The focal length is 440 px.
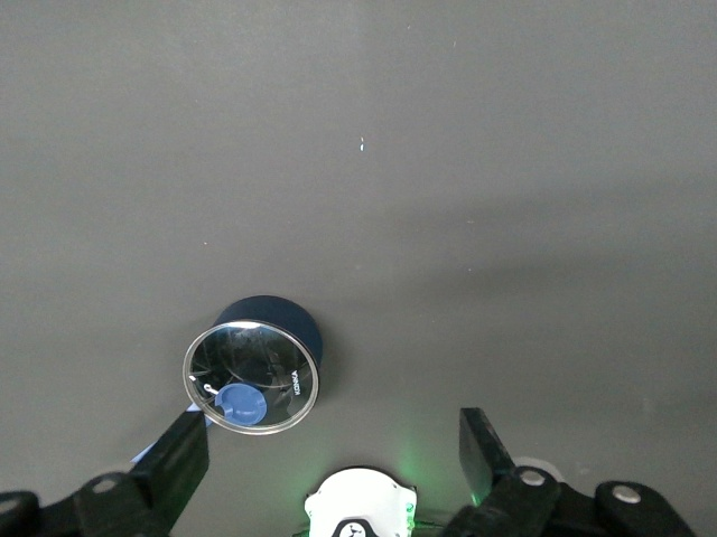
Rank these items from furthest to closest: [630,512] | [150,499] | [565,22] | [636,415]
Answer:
1. [636,415]
2. [565,22]
3. [150,499]
4. [630,512]

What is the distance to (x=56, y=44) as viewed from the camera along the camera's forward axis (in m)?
0.49

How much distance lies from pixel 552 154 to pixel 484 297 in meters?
0.20

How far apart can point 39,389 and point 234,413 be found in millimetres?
382

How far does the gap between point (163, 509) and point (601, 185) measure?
1.854 ft

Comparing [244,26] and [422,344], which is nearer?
[244,26]

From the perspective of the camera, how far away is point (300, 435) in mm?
684

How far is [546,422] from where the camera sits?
0.66 m

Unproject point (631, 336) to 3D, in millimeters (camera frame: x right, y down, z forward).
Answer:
(378, 89, 605)

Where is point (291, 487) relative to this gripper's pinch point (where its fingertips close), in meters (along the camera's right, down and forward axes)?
(-0.108, 0.298, 0.560)

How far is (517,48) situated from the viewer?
0.48m

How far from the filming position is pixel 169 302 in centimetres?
60.4

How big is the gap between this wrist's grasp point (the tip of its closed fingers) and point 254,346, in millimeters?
378

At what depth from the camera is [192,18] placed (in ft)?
1.55

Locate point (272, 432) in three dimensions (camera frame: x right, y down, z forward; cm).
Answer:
(-11.8, 21.0, 57.0)

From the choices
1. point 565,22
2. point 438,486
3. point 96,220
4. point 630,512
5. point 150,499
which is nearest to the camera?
point 630,512

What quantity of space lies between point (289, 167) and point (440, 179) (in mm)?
186

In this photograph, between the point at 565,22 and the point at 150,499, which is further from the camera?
the point at 565,22

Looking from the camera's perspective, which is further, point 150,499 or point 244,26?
point 244,26

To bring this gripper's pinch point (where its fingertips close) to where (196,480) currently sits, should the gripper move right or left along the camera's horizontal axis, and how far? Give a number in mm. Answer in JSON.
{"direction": "left", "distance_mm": 44}

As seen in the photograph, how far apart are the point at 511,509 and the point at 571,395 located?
634mm

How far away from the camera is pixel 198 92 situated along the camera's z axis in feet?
1.65

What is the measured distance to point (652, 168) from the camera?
1.706 ft

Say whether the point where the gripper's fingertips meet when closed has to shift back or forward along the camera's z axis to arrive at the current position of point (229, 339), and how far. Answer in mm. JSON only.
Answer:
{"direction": "forward", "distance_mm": 356}

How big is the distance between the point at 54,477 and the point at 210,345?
1.558ft

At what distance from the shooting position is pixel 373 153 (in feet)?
1.72

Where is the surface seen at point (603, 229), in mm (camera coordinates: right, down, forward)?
(307, -55, 550)
